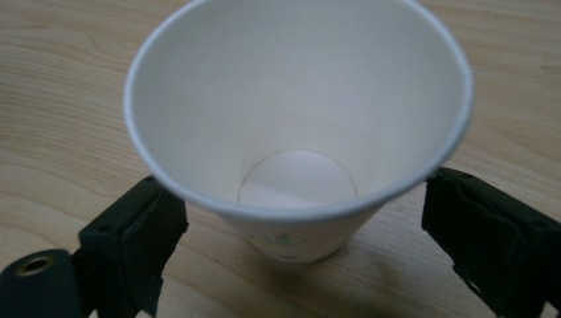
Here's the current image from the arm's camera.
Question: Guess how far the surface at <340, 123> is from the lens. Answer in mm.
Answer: 110

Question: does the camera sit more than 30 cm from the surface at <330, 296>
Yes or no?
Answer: no

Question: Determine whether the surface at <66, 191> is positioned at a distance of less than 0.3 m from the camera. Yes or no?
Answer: yes

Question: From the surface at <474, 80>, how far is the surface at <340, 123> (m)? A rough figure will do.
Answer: 0.11

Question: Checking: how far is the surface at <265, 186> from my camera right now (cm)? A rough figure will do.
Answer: 12

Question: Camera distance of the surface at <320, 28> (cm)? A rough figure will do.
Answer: 8

